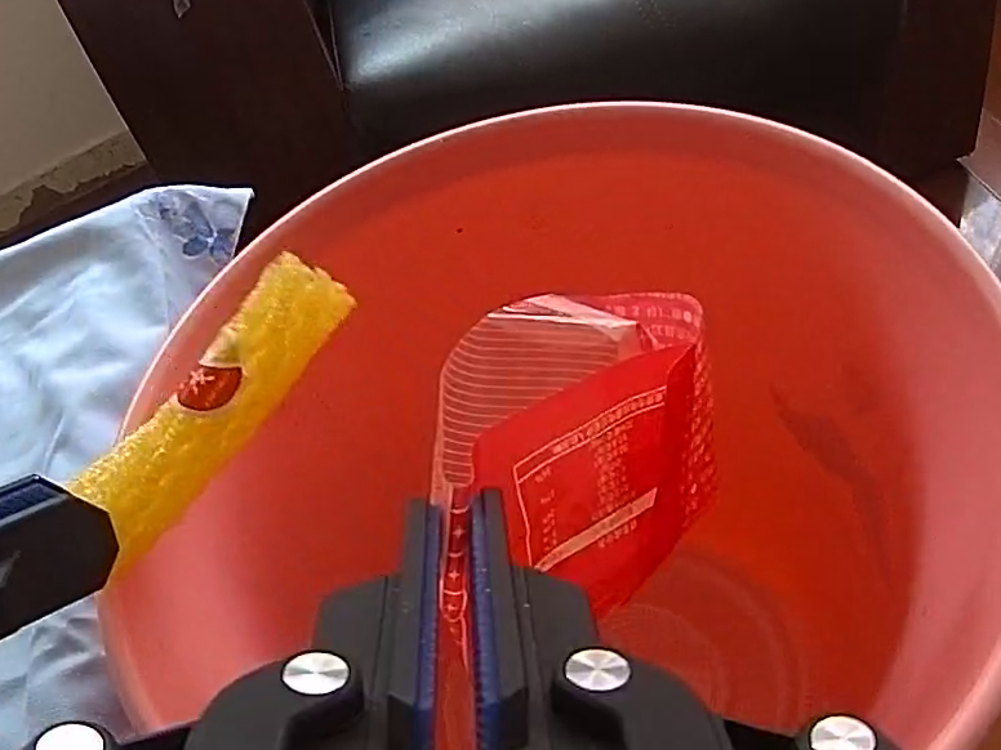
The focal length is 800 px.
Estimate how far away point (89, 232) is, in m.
0.32
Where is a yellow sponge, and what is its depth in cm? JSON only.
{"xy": [161, 465], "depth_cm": 13.6}
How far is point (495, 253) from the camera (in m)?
0.26
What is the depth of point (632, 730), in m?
0.07
